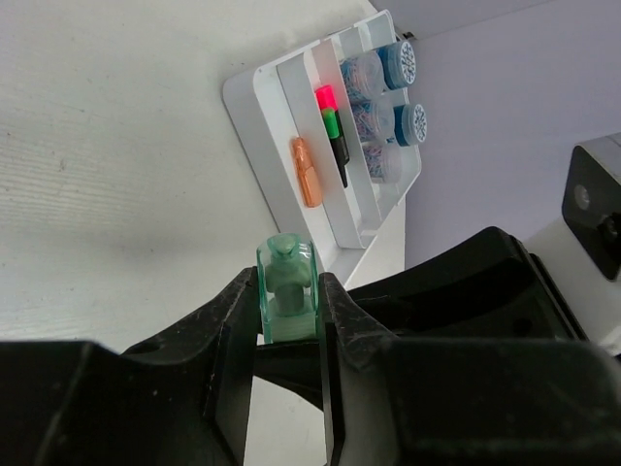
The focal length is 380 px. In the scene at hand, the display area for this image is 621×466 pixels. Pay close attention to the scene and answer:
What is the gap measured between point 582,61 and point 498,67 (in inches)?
5.07

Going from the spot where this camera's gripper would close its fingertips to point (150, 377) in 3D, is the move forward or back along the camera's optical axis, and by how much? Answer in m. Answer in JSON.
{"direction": "back", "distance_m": 0.105}

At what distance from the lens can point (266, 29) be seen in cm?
41.3

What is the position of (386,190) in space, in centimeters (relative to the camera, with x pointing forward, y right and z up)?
(63.2, 13.8, 7.6)

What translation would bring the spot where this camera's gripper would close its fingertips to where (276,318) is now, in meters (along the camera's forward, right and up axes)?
(0.005, -0.006, -0.017)

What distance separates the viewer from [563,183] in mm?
640

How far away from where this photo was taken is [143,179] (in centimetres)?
30.0

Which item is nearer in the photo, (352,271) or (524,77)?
(352,271)

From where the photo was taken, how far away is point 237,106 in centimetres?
35.9

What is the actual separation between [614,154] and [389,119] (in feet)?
1.411

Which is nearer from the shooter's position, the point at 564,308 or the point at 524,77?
the point at 564,308

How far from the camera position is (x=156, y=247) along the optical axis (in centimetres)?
31.1

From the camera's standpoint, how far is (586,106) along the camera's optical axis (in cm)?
62.4

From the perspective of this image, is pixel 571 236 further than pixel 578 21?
No

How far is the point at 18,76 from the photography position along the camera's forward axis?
233 millimetres

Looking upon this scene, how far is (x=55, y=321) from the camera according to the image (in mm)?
251

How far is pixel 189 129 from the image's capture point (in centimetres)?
33.5

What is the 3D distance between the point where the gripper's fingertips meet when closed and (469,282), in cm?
7.7

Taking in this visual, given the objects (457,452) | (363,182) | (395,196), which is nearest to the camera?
(457,452)

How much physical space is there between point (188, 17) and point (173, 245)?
0.200 m

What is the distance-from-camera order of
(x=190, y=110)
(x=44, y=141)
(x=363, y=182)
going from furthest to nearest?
(x=363, y=182), (x=190, y=110), (x=44, y=141)

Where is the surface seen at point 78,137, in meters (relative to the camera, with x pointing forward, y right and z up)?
(0.261, -0.155, 0.069)

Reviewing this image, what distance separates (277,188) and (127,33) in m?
0.186

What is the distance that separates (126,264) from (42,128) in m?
0.108

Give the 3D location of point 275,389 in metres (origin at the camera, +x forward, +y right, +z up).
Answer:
(0.433, -0.032, -0.175)

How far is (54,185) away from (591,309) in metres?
0.302

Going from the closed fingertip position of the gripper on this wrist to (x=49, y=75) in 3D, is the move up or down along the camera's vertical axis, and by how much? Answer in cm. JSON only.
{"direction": "up", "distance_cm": 12.2}
